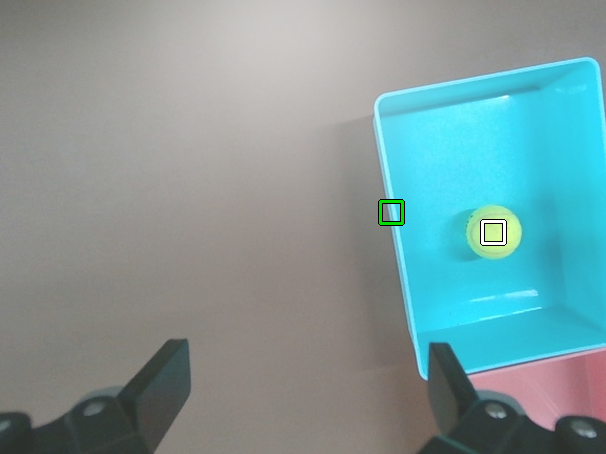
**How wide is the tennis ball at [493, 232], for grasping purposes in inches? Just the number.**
2.5

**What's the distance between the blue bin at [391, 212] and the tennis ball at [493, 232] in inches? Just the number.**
5.0

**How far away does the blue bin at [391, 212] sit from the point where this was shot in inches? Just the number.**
17.7

